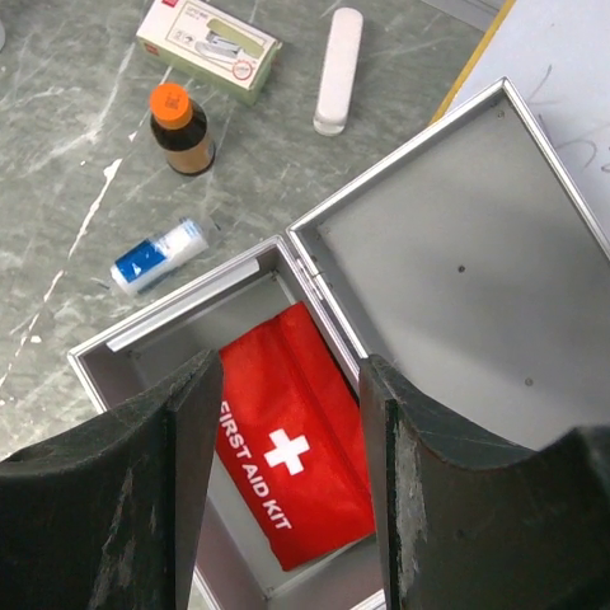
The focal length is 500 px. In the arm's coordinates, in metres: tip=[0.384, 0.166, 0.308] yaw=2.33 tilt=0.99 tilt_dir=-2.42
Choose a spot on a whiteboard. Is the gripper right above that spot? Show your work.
Whiteboard: at (609, 73)
Going straight down, the gripper lands at: (289, 356)
Error right in the image ~ 0.236 m
Error up in the image ~ 0.210 m
Image right, in the arm's axes = (cos(yaw), sin(yaw)) = (cos(2.33), sin(2.33)) = (-0.688, 0.725)
Image up, in the arm's axes = (-sin(yaw), cos(yaw)) = (-0.725, -0.688)
Move = error right * image right + error up * image up = 0.236 * (-0.688, 0.725) + 0.210 * (-0.725, -0.688) = (-0.315, 0.027) m
Target = tip + move = (0.384, 0.166) + (-0.315, 0.027) = (0.069, 0.193) m
Length of the move = sqrt((-0.315)**2 + 0.027**2) = 0.316 m
Lined up (within 0.02 m)? 0.316 >= 0.02, so no
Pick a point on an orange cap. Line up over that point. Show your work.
Orange cap: at (170, 107)
Going straight down, the gripper lands at: (289, 356)
Error right in the image ~ -0.087 m
Error up in the image ~ 0.179 m
Image right, in the arm's axes = (cos(yaw), sin(yaw)) = (cos(2.33), sin(2.33)) = (-0.688, 0.725)
Image up, in the arm's axes = (-sin(yaw), cos(yaw)) = (-0.725, -0.688)
Move = error right * image right + error up * image up = -0.087 * (-0.688, 0.725) + 0.179 * (-0.725, -0.688) = (-0.070, -0.186) m
Target = tip + move = (0.384, 0.166) + (-0.070, -0.186) = (0.314, -0.020) m
Length of the move = sqrt((-0.070)**2 + (-0.186)**2) = 0.199 m
Already lined up (within 0.02 m)? 0.199 >= 0.02, so no
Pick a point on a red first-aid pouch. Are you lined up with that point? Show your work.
Red first-aid pouch: at (290, 447)
Going straight down, the gripper lands at: (289, 356)
Error right in the image ~ 0.002 m
Error up in the image ~ -0.071 m
Image right, in the arm's axes = (cos(yaw), sin(yaw)) = (cos(2.33), sin(2.33)) = (-0.688, 0.725)
Image up, in the arm's axes = (-sin(yaw), cos(yaw)) = (-0.725, -0.688)
Move = error right * image right + error up * image up = 0.002 * (-0.688, 0.725) + (-0.071) * (-0.725, -0.688) = (0.050, 0.050) m
Target = tip + move = (0.384, 0.166) + (0.050, 0.050) = (0.434, 0.216) m
Length of the move = sqrt(0.050**2 + 0.050**2) = 0.071 m
Lined up (within 0.02 m)? 0.071 >= 0.02, so no
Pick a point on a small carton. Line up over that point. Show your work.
Small carton: at (193, 37)
Going straight down, the gripper lands at: (289, 356)
Error right in the image ~ -0.084 m
Error up in the image ~ 0.274 m
Image right, in the arm's axes = (cos(yaw), sin(yaw)) = (cos(2.33), sin(2.33)) = (-0.688, 0.725)
Image up, in the arm's axes = (-sin(yaw), cos(yaw)) = (-0.725, -0.688)
Move = error right * image right + error up * image up = -0.084 * (-0.688, 0.725) + 0.274 * (-0.725, -0.688) = (-0.141, -0.249) m
Target = tip + move = (0.384, 0.166) + (-0.141, -0.249) = (0.243, -0.083) m
Length of the move = sqrt((-0.141)**2 + (-0.249)**2) = 0.286 m
Already lined up (within 0.02 m)? 0.286 >= 0.02, so no
